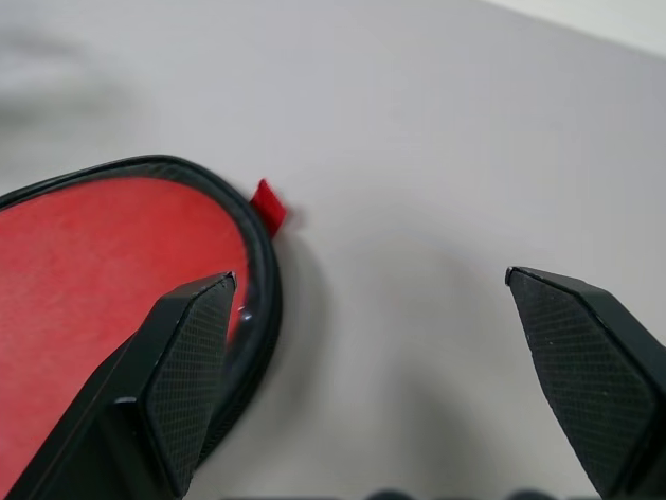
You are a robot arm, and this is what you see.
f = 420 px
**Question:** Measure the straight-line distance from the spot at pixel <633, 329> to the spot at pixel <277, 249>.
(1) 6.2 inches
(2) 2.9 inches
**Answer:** (1)

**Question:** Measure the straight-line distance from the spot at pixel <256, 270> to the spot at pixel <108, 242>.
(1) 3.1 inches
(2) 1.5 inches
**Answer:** (1)

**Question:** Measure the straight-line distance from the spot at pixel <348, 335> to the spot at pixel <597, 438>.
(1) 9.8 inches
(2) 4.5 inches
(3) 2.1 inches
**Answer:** (2)

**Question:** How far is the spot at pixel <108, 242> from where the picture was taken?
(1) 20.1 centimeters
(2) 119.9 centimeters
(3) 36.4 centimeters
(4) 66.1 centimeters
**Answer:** (1)

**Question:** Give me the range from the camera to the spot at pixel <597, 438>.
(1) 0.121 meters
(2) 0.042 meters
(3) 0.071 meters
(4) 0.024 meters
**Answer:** (3)

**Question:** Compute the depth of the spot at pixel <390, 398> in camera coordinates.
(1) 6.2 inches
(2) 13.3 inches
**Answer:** (1)

